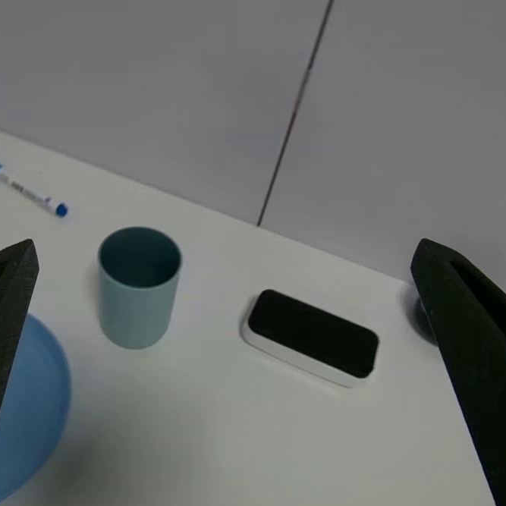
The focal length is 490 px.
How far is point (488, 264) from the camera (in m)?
0.517
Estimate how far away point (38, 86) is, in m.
0.594
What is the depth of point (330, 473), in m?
0.419
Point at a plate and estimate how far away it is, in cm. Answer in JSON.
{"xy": [33, 412], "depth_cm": 41.7}
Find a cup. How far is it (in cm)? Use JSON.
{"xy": [137, 256], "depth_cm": 45.6}
